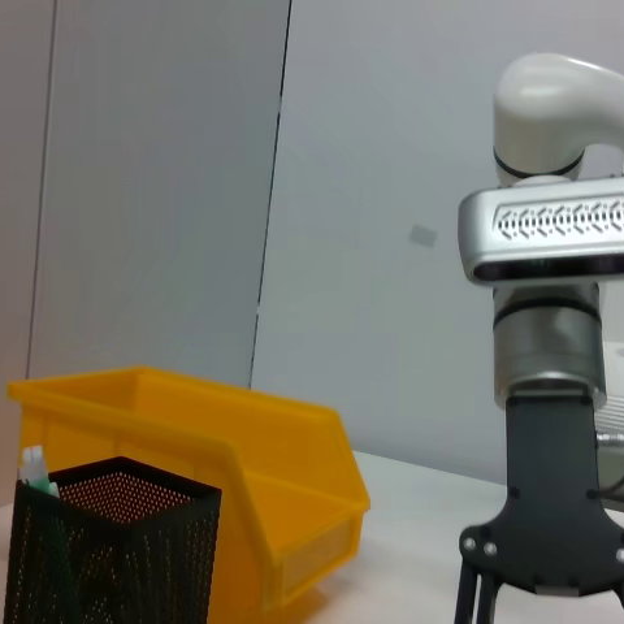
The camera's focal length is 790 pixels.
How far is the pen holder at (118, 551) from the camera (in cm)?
37.2
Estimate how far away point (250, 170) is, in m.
0.936
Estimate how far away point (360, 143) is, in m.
0.946
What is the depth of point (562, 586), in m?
0.377
